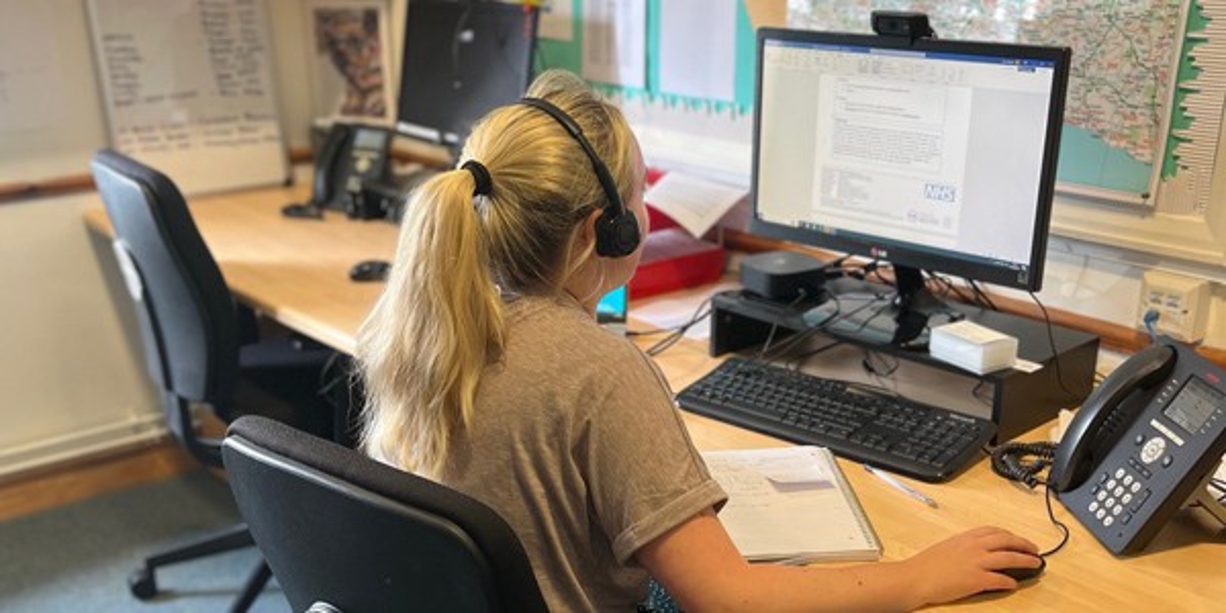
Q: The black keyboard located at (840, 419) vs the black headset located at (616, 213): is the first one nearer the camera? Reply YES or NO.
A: NO
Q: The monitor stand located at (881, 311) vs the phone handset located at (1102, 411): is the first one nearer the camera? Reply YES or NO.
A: NO
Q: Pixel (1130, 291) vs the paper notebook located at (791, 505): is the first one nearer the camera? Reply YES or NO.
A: NO
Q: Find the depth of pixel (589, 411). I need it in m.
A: 1.910 m.
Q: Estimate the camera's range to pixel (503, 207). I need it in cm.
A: 195.8 cm or so.
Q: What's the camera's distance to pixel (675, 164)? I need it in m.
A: I'd estimate 3.243 m.
